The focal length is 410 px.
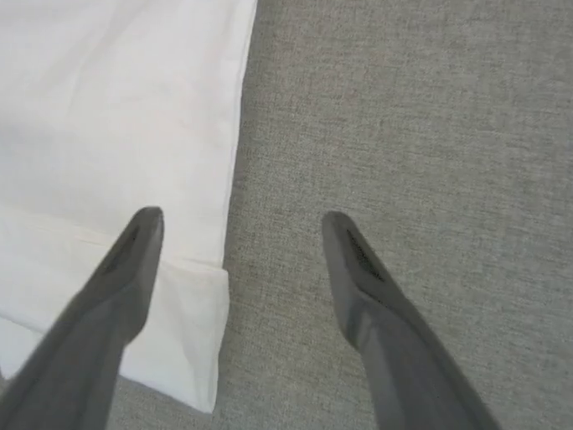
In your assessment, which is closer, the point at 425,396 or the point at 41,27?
the point at 425,396

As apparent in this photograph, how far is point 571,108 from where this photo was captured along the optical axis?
0.153 metres

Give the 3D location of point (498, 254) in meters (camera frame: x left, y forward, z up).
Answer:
(-0.072, 0.155, -0.013)

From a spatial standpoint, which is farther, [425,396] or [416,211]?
[416,211]

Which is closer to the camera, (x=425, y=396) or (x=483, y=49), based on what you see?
(x=425, y=396)

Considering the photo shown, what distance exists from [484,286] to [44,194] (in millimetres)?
184

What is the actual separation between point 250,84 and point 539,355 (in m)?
0.144

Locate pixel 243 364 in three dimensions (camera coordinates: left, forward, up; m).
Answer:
(0.018, 0.173, -0.061)

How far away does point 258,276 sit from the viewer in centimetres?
17.1

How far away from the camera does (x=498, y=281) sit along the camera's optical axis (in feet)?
0.506

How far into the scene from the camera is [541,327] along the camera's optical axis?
15.1cm

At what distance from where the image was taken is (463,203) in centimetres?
15.7

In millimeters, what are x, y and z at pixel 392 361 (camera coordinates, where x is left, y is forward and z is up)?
(-18, 76, -25)

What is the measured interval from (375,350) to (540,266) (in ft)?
0.323

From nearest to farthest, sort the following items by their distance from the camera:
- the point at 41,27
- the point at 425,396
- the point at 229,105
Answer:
the point at 425,396
the point at 229,105
the point at 41,27

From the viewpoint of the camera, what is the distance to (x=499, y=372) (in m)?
0.153

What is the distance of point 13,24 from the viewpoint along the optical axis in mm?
177

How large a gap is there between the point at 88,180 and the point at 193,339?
0.080 m

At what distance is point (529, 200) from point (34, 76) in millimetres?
206

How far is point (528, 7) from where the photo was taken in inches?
6.20

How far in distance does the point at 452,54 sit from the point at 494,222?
0.064 m

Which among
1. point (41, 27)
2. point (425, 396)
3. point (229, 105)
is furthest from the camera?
point (41, 27)

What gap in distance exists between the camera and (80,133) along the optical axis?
0.162 metres
